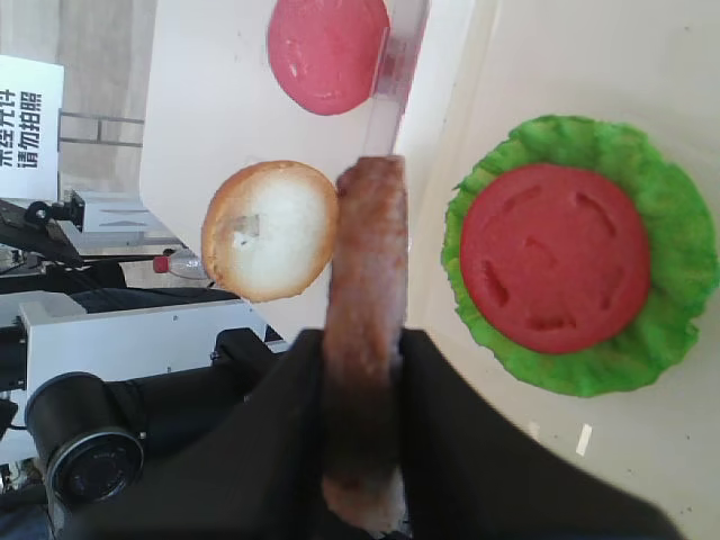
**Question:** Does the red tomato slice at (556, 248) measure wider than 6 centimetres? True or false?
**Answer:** true

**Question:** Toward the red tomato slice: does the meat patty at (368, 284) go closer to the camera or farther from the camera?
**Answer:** farther

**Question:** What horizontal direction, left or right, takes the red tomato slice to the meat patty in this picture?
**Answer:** left

